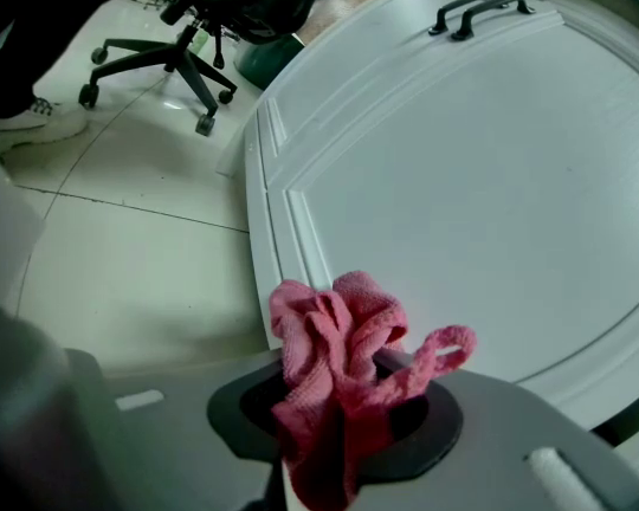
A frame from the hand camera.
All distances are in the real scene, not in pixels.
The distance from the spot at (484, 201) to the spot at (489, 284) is 4 centimeters.
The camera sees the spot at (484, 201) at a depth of 7 centimeters.
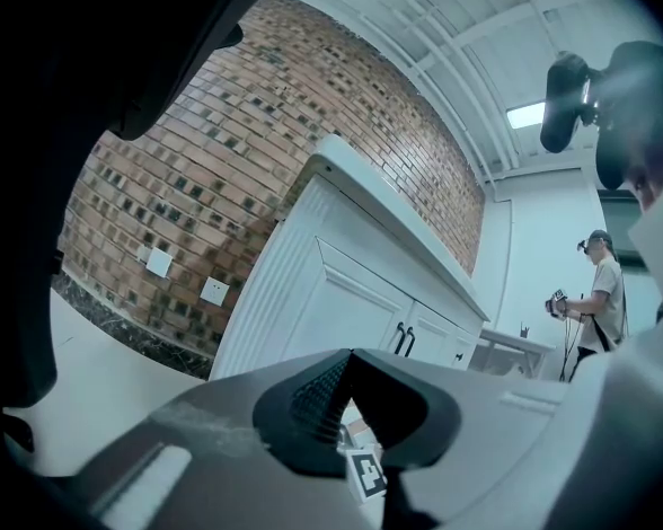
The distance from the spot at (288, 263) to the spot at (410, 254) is 27 centimeters.
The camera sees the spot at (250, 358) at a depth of 23 centimeters.
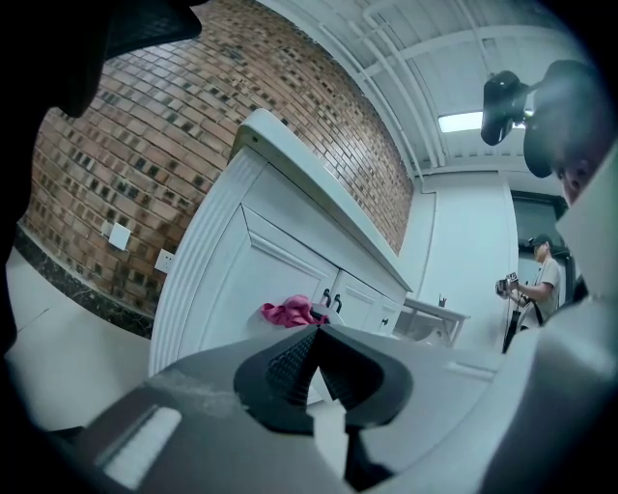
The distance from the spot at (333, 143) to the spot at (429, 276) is 163 centimeters.
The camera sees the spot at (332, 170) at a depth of 91 centimeters.
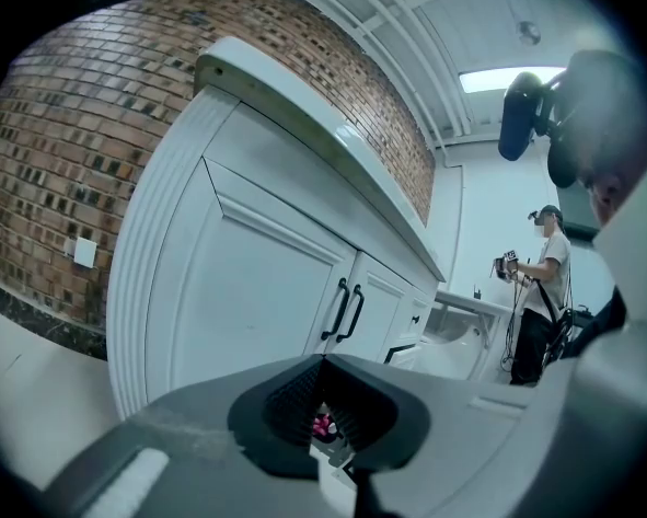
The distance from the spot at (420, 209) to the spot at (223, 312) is 187 centimeters.
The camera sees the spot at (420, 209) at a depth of 155 centimeters.
